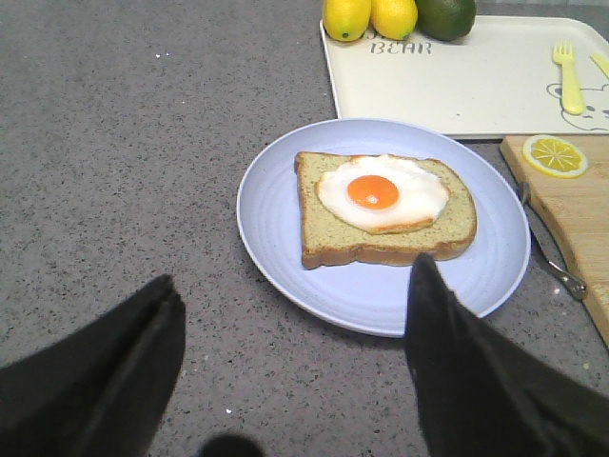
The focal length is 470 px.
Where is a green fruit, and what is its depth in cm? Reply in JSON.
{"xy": [444, 19], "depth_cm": 58.3}
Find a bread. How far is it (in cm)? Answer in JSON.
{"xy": [330, 242], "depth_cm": 34.6}
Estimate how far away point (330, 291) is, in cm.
33.9
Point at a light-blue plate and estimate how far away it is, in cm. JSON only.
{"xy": [360, 297], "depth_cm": 33.8}
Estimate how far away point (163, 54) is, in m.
0.564
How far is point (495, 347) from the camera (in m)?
0.083
